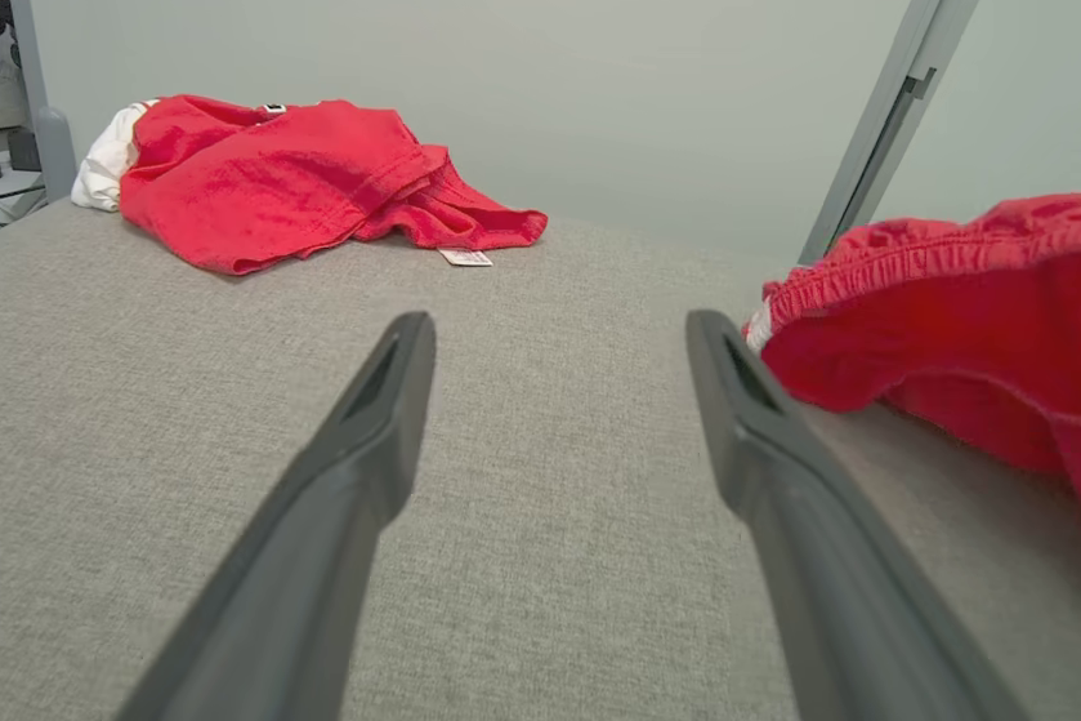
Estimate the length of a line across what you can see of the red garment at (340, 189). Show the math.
Actual span ≈ 21.2 cm
Endpoints: (121, 182), (481, 194)
Apparent span = √((481 − 121)² + (194 − 182)²) = 360 px
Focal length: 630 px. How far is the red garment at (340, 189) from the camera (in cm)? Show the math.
Depth = focal length × actual span / apparent span = 630 × 21.2 / 360 = 37.1 cm
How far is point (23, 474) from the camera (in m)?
0.21
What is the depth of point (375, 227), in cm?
37.4
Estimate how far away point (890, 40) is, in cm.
66.4
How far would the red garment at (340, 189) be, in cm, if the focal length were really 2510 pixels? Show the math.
Depth = focal length × actual span / apparent span = 2510 × 21.2 / 360 = 147.8 cm
